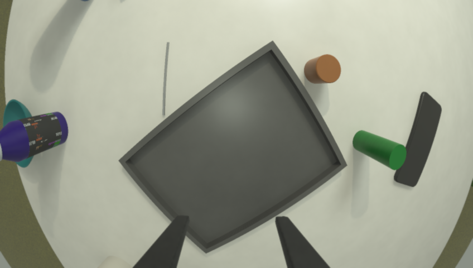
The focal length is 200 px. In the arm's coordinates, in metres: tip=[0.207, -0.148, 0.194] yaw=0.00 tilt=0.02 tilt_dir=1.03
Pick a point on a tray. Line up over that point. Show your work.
Tray: at (237, 151)
Spot straight below the gripper: (231, 149)
Offset right in the picture ≈ 0.006 m
Offset up in the picture ≈ -0.003 m
Picture right, in the arm's axes = (cos(yaw), sin(yaw)) = (cos(0.00), sin(0.00)) = (1.000, 0.000)
Picture up, in the arm's axes = (-sin(yaw), cos(yaw)) = (0.000, 1.000)
Move = offset right · picture right + offset up · picture up = 0.006 · (1.000, 0.000) + (-0.003) · (0.000, 1.000) = (0.006, -0.003) m
Goal = tip + move = (0.207, -0.148) + (0.006, -0.003) = (0.213, -0.151) m
Length of the move = √(0.006² + (-0.003)²) = 0.007 m
Already lined up (within 0.02 m)? 0.007 < 0.02, so yes
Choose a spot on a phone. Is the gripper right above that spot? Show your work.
Phone: at (419, 140)
Spot straight below the gripper: (231, 149)
Offset right in the picture ≈ 0.300 m
Offset up in the picture ≈ 0.010 m
Picture right, in the arm's axes = (cos(yaw), sin(yaw)) = (cos(0.00), sin(0.00)) = (1.000, 0.000)
Picture up, in the arm's axes = (-sin(yaw), cos(yaw)) = (0.000, 1.000)
Move = offset right · picture right + offset up · picture up = 0.300 · (1.000, 0.000) + 0.010 · (0.000, 1.000) = (0.300, 0.010) m
Goal = tip + move = (0.207, -0.148) + (0.300, 0.010) = (0.507, -0.138) m
Length of the move = √(0.300² + 0.010²) = 0.300 m
Lined up (within 0.02 m)? 0.300 ≥ 0.02, so no
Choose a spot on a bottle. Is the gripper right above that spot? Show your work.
Bottle: at (32, 135)
Spot straight below the gripper: (231, 149)
Offset right in the picture ≈ -0.239 m
Offset up in the picture ≈ 0.027 m
Picture right, in the arm's axes = (cos(yaw), sin(yaw)) = (cos(0.00), sin(0.00)) = (1.000, 0.000)
Picture up, in the arm's axes = (-sin(yaw), cos(yaw)) = (0.000, 1.000)
Move = offset right · picture right + offset up · picture up = -0.239 · (1.000, 0.000) + 0.027 · (0.000, 1.000) = (-0.239, 0.027) m
Goal = tip + move = (0.207, -0.148) + (-0.239, 0.027) = (-0.032, -0.121) m
Length of the move = √((-0.239)² + 0.027²) = 0.241 m
Lined up (within 0.02 m)? 0.241 ≥ 0.02, so no
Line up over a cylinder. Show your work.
Cylinder: at (322, 70)
Spot straight below the gripper: (231, 149)
Offset right in the picture ≈ 0.088 m
Offset up in the picture ≈ 0.089 m
Picture right, in the arm's axes = (cos(yaw), sin(yaw)) = (cos(0.00), sin(0.00)) = (1.000, 0.000)
Picture up, in the arm's axes = (-sin(yaw), cos(yaw)) = (0.000, 1.000)
Move = offset right · picture right + offset up · picture up = 0.088 · (1.000, 0.000) + 0.089 · (0.000, 1.000) = (0.088, 0.089) m
Goal = tip + move = (0.207, -0.148) + (0.088, 0.089) = (0.295, -0.059) m
Length of the move = √(0.088² + 0.089²) = 0.125 m
Already lined up (within 0.02 m)? 0.125 ≥ 0.02, so no
